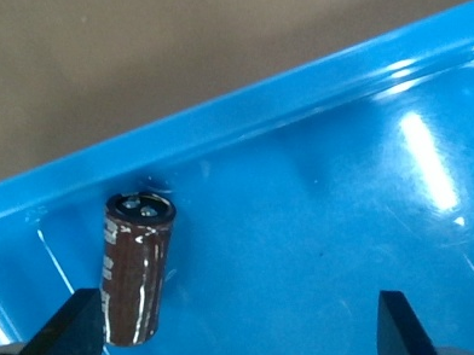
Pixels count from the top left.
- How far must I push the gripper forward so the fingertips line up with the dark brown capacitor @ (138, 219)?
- 26 mm from the fingertips.
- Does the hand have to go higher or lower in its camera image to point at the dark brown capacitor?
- Up, toward the dark brown capacitor.
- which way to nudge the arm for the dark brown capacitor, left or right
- For the dark brown capacitor, it's left.
